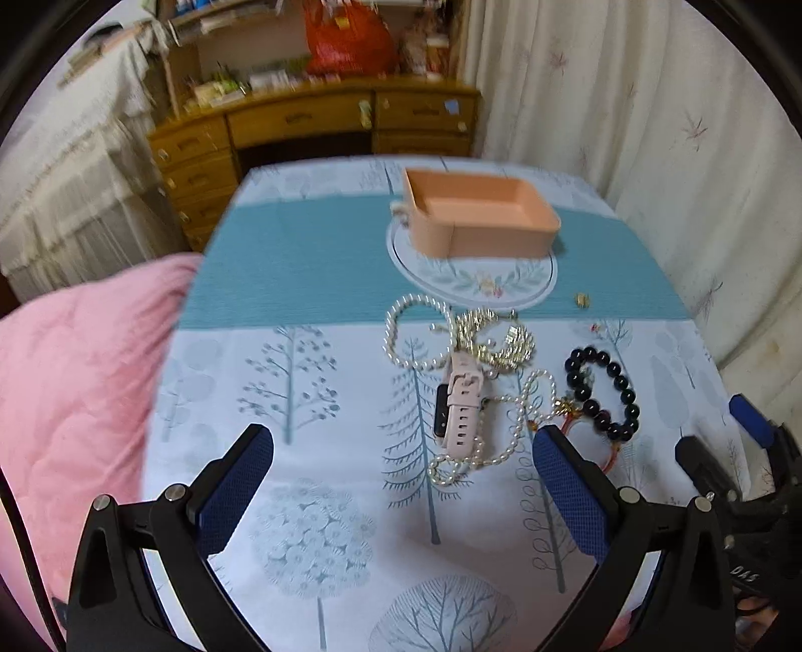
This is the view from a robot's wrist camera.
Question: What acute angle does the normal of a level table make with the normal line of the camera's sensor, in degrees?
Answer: 37

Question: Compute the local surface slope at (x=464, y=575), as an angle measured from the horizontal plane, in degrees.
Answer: 0

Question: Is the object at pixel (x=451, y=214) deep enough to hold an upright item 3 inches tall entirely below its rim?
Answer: no

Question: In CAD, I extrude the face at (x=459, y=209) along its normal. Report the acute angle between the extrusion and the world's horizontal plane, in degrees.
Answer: 87

